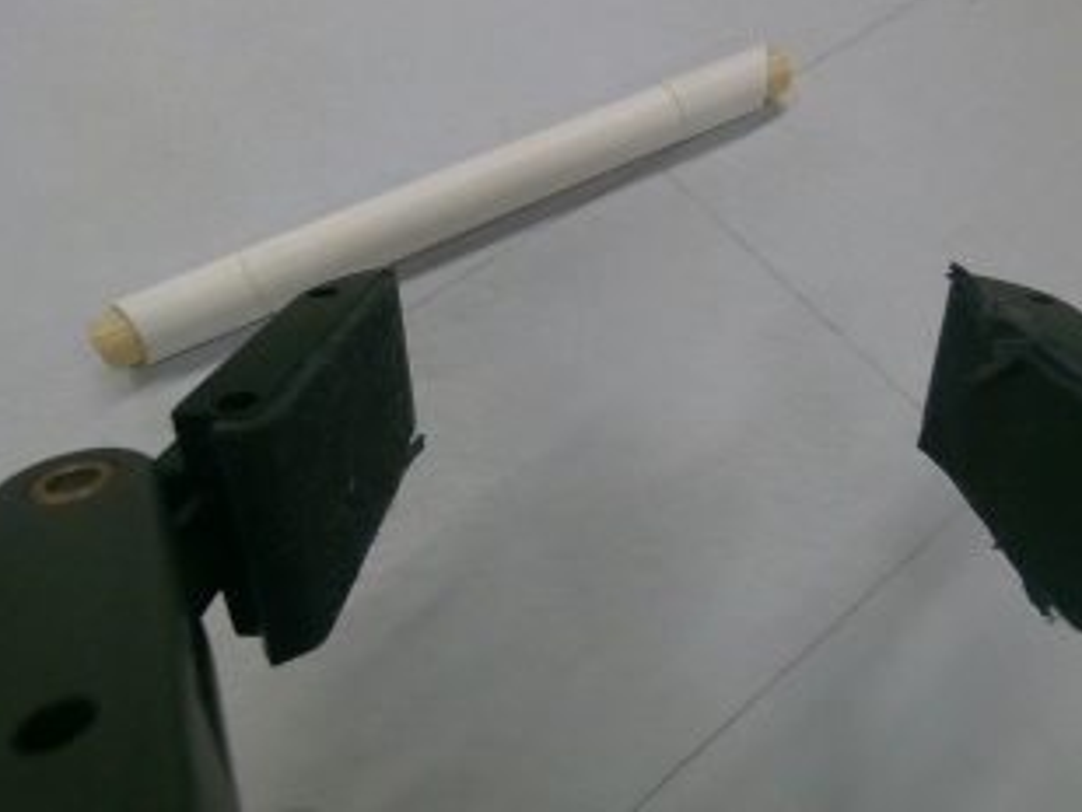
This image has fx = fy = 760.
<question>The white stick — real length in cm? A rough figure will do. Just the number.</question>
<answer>15</answer>
